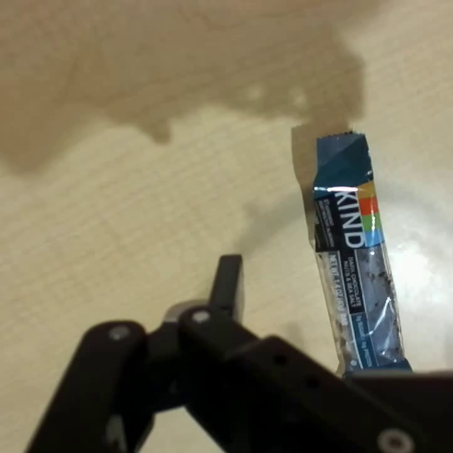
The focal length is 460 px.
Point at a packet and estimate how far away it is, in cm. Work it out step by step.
Position in the image: (353, 270)
Endpoints: (317, 262), (385, 249)
Apparent span = sqrt((385 - 317)^2 + (262 - 249)^2) = 69 px
Actual span ≈ 4.0 cm
Distance = focal length * actual span / apparent span = 460 * 4.0 / 69 = 26.7 cm
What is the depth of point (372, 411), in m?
0.075
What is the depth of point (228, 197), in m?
0.267
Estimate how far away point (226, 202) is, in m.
0.268
